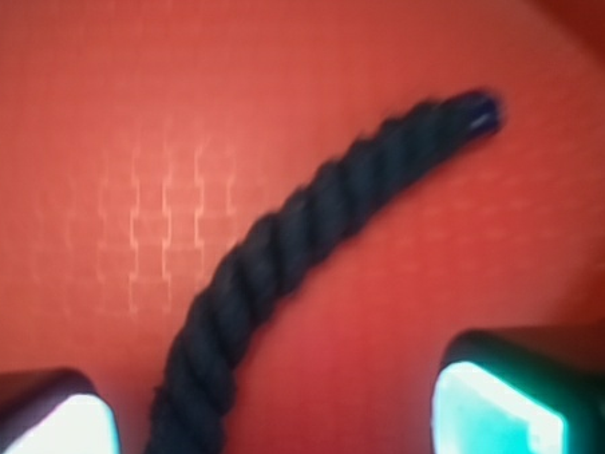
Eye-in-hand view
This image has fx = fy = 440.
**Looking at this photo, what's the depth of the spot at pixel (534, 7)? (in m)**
About 0.135 m

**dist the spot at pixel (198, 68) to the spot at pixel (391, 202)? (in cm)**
About 6.3 cm

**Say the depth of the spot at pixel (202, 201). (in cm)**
About 11.3 cm

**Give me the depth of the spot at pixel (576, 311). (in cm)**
About 11.7 cm

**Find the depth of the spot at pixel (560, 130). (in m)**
About 0.128 m

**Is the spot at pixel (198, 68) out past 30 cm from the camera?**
No

